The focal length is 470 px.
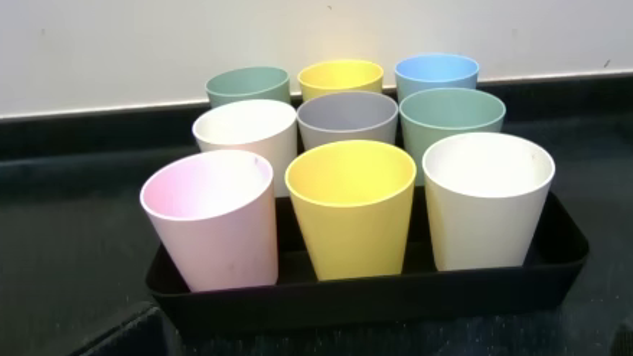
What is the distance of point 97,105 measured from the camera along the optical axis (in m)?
0.507

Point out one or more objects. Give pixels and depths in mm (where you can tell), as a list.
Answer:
- yellow cup (349, 206): 236 mm
- pink cup (211, 218): 243 mm
- white cup (489, 196)

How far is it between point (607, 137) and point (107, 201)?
19.06 inches

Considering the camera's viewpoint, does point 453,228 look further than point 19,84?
No

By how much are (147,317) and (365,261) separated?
0.180 metres

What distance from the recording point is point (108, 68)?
486 mm

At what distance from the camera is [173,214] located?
0.912 feet

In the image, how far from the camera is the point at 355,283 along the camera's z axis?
0.254 meters

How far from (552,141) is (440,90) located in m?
0.172

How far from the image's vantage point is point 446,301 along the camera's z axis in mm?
262

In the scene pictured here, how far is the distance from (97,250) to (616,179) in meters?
0.432

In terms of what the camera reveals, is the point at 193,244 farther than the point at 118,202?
No

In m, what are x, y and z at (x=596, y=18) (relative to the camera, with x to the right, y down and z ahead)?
(0.277, -0.159, 0.442)

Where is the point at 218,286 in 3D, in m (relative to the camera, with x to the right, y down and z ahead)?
(-0.055, 0.062, 0.269)

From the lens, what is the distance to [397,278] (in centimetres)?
25.2

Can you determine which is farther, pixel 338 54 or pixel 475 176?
pixel 338 54

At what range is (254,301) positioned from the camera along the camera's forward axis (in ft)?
0.865

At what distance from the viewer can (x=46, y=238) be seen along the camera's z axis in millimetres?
397
